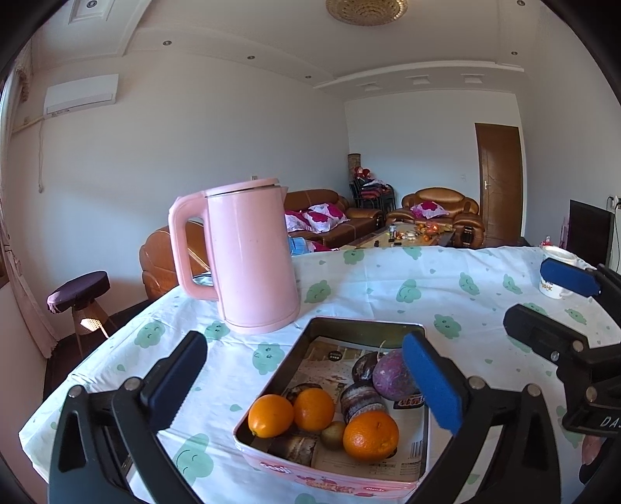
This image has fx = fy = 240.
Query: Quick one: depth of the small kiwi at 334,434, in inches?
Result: Around 6.4 in.
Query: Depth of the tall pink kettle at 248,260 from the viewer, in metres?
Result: Around 0.336 m.
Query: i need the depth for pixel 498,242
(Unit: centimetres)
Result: Around 319.1 cm.
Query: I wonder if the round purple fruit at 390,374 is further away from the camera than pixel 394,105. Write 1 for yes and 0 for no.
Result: 0
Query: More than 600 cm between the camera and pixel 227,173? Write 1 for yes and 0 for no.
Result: 0
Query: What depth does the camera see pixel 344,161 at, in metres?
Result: Around 4.327 m.
